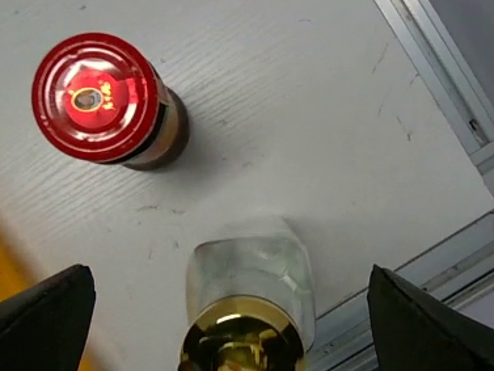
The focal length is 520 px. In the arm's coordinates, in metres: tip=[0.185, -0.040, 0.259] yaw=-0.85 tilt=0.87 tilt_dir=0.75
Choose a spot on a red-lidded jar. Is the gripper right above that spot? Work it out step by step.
Red-lidded jar: at (95, 97)
Going straight down, the gripper lands at: (255, 235)
Gap right in the image: about -0.079 m
Gap up in the image: about 0.077 m
Image right, in the arm's axes = (cos(yaw), sin(yaw)) = (cos(-0.85), sin(-0.85)) = (0.660, -0.751)
Image up, in the arm's axes = (-sin(yaw), cos(yaw)) = (0.751, 0.660)
Move = gap right * image right + gap up * image up = -0.079 * (0.660, -0.751) + 0.077 * (0.751, 0.660) = (0.006, 0.110) m
Goal = tip + move = (0.185, -0.040) + (0.006, 0.110) = (0.191, 0.070) m
Distance to move = sqrt(0.006^2 + 0.110^2) = 0.110 m
Lined up (within 0.02 m)? 0.110 >= 0.02, so no
